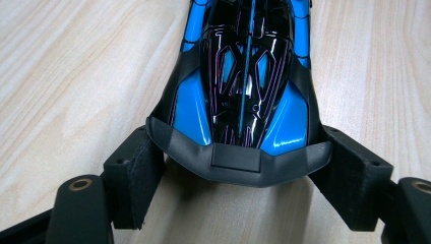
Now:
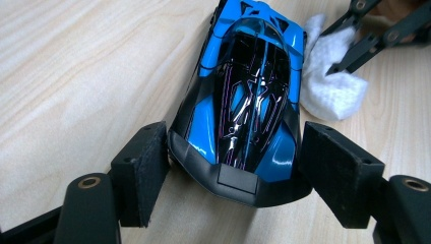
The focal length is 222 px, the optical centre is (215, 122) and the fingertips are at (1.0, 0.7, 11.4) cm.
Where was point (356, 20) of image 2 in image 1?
out of view
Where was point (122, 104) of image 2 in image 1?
[118, 103]
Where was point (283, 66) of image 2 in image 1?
[279, 16]
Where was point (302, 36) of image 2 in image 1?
out of view
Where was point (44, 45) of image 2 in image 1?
[39, 59]
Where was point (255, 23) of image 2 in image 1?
out of view
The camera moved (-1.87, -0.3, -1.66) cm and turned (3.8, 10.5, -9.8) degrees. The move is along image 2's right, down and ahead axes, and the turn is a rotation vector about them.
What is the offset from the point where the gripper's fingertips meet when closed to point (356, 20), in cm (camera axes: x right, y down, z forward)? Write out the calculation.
Same point in image 1: out of view, so can't triangulate
Depth ≈ 14.4 cm
Right of the camera ≈ 9.3 cm
Down from the camera ≈ -6.7 cm
Offset = (right, down, depth) − fingertips = (9.3, -6.7, 14.4) − (1.0, 0.7, 11.4) = (8.3, -7.4, 3.0) cm
Is that point where the fingertips would close? no
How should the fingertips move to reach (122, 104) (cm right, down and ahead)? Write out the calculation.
Same point in image 1: (118, 103)
Lens distortion: small
Corrected for the turn = (118, 103) rotated by (-3.8, -10.5, 9.8) degrees = (70, 95)
Shift in x = 70 − 122 = -52 px
Pixels from centre = 70 − 215 = -145 px
Depth = (focal length × move right − pixels from centre × move ahead) ÷ shift = (222 × (-1.87) − (-145) × (-1.66)) ÷ (-52) = (-415.14 − 240.7) ÷ (-52) = -655.84 ÷ (-52) = 12.6 cm
Right of the camera = (x − centre x) × depth ÷ focal length = (122 − 215) × 12.6 ÷ 222 = -5.3 cm
Down from the camera = (y − centre y) × depth ÷ focal length = (104 − 122) × 12.6 ÷ 222 = -1.0 cm
Offset = (right, down, depth) − fingertips = (-5.3, -1.0, 12.6) − (1.0, 0.7, 11.4) = (-6.3, -1.7, 1.2) cm
Is that point where the fingertips would close? no
